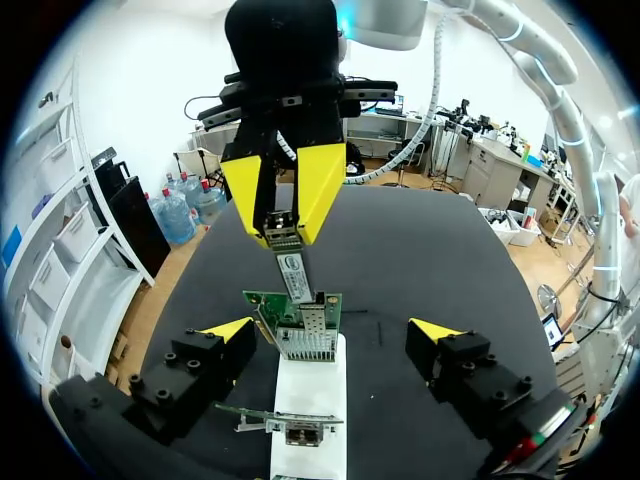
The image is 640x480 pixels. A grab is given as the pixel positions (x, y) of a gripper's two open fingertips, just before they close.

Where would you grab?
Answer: [[231, 290], [346, 240]]

